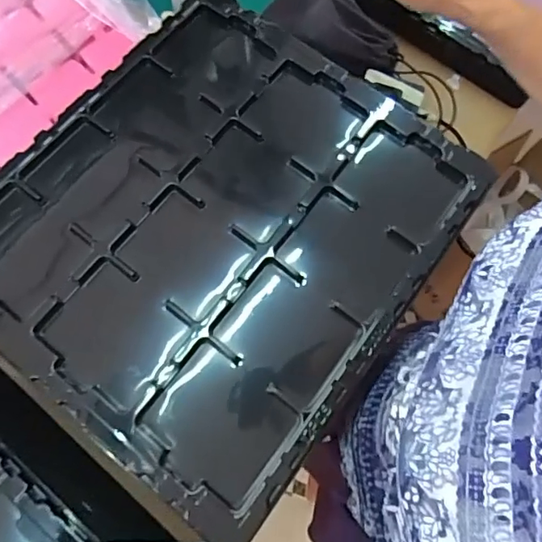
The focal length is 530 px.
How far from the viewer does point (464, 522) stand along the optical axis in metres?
0.243

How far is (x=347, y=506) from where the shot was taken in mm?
532

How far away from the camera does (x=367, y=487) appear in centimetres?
46.7

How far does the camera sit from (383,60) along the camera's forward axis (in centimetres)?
64.8

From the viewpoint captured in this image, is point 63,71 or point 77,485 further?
point 63,71

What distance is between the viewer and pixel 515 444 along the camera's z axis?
0.233 meters

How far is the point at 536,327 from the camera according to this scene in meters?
0.254

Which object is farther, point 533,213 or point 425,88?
point 425,88

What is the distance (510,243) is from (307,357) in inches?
19.45

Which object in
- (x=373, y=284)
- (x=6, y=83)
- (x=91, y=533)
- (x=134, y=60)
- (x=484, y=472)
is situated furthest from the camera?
(x=373, y=284)

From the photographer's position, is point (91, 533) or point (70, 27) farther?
point (70, 27)

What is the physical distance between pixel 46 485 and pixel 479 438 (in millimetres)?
324

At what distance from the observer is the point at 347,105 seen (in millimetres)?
472

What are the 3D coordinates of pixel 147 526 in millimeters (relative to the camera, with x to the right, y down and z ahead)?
(-100, 203, 454)

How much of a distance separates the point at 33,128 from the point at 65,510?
42.0cm

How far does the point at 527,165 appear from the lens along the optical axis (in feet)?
3.345

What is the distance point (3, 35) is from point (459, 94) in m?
0.592

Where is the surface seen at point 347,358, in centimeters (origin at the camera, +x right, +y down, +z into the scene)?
(6.0, 6.4, 41.6)

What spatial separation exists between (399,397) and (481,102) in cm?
44.3

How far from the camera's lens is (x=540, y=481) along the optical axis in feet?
0.723

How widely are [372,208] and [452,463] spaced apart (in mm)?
473

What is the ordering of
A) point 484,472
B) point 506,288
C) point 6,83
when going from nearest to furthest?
point 484,472, point 506,288, point 6,83

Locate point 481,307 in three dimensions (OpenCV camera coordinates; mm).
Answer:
(119, 18, 299)
